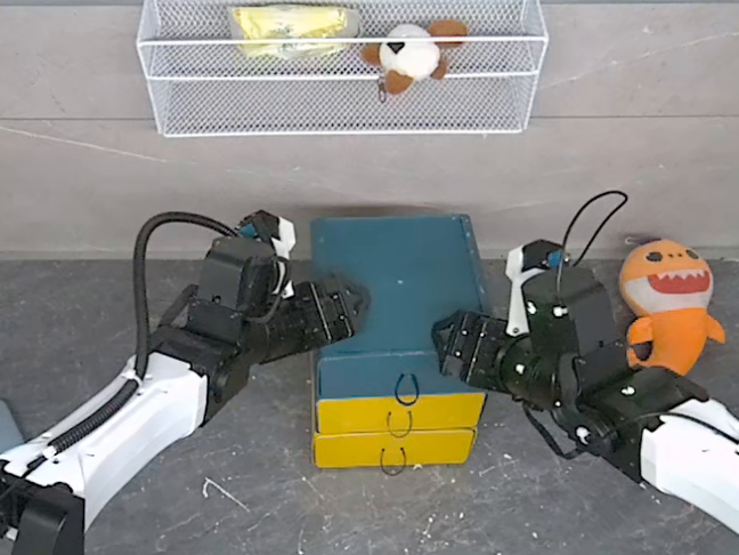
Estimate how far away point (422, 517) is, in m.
0.97
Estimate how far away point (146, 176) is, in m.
1.17
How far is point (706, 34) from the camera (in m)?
1.00
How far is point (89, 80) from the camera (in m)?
1.04
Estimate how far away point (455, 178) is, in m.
1.17
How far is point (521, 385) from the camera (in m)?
0.74
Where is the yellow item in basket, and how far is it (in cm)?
(262, 32), 85.5 cm
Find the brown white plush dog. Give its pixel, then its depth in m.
(407, 55), 0.865 m
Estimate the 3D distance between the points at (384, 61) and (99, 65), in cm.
37.4
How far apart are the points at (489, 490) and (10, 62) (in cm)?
78.5
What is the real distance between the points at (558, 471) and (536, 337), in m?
0.39
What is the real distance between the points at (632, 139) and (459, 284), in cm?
39.6
